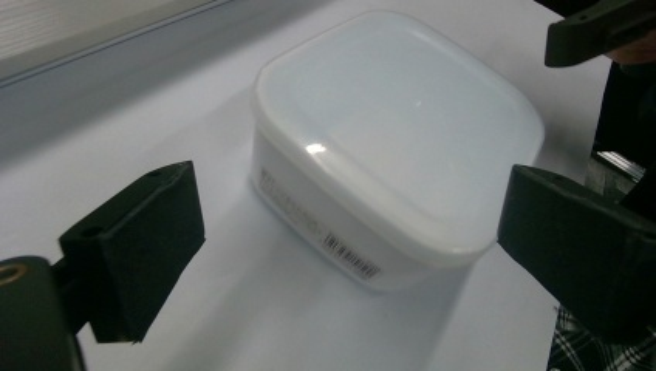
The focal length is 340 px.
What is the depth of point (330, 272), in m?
0.165
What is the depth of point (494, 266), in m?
0.193
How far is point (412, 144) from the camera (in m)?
0.136
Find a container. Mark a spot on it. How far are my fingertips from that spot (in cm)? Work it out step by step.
Where the fingertips would meet: pixel (358, 191), depth: about 11.2 cm
Container: pixel (395, 147), depth: about 13.2 cm
Ahead = object depth - fingertip depth = 13.2 - 11.2 = 2.0 cm
Right of the fingertips: about 1.6 cm
Down from the fingertips: about -1.7 cm
Straight-line distance = sqrt(ahead^2 + right^2 + down^2) = sqrt(2.0^2 + 1.6^2 + (-1.7)^2) = 3.1 cm
